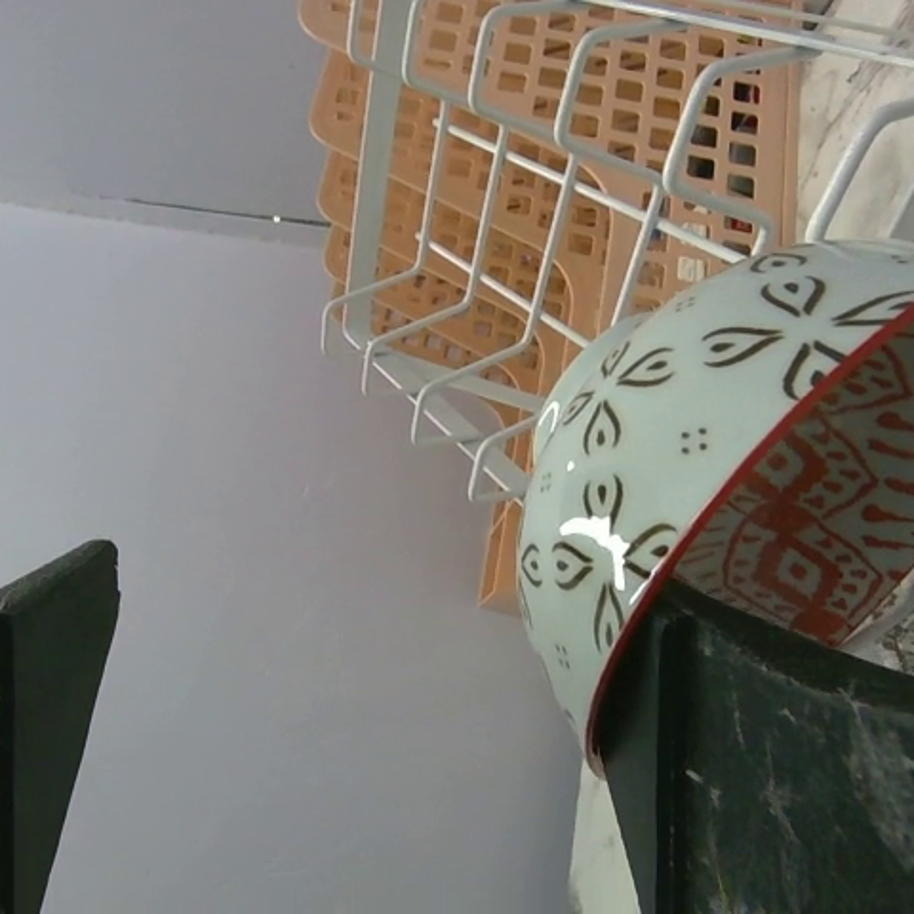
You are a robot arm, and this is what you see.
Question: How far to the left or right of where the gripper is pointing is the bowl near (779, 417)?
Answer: Right by 2.4 in

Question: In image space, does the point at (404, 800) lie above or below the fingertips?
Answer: Below

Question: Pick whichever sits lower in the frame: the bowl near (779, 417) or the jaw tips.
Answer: The jaw tips

